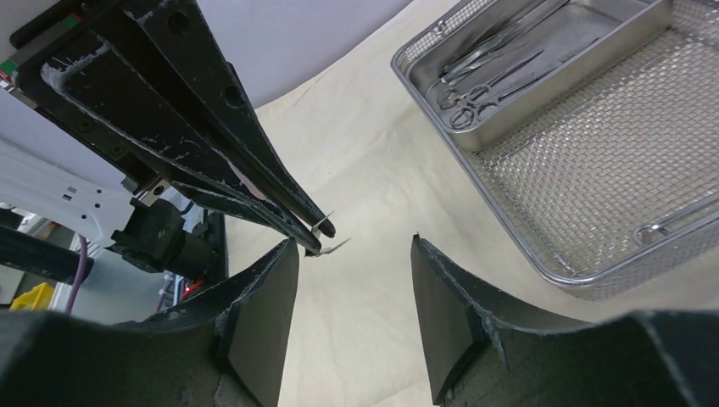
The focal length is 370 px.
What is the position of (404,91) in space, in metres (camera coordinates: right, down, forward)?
(0.065, -0.159, 0.516)

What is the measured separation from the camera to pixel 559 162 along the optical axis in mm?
338

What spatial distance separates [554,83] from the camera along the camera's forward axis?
1.136ft

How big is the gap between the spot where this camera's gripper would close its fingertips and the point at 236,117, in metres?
0.072

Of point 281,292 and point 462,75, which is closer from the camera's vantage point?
point 281,292

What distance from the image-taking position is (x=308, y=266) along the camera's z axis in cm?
45.0

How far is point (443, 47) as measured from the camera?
45.3 centimetres

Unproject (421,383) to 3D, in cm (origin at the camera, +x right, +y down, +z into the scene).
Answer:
(5.4, 15.1, 30.8)

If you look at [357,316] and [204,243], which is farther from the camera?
[204,243]

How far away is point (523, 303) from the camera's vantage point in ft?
0.268

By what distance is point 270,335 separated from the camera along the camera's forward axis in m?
0.098

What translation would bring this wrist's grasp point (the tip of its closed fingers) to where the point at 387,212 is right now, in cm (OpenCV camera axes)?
(3.5, -0.8, 27.5)

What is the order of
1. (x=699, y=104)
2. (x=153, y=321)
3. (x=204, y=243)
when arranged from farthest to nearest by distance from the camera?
(x=204, y=243) → (x=699, y=104) → (x=153, y=321)

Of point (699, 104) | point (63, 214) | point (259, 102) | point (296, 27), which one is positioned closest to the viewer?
point (699, 104)

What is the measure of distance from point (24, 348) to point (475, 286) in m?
0.086

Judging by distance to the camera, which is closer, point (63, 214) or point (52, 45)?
point (52, 45)

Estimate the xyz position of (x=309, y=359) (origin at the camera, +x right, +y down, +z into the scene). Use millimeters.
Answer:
(-51, 163, 383)

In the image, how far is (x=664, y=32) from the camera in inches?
13.53

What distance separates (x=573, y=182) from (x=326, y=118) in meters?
0.383

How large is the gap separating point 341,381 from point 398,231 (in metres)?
0.162

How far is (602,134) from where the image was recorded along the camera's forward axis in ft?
1.079

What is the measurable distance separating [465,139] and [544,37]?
0.168 m

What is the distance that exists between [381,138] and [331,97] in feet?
0.557

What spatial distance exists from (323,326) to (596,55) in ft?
1.241

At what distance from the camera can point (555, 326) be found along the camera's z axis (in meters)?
0.061

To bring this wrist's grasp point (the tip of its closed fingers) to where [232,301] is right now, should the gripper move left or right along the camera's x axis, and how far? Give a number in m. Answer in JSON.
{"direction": "left", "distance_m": 0.027}

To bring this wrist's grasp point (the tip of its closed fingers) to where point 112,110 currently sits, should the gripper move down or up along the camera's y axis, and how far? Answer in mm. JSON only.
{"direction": "up", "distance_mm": 49}
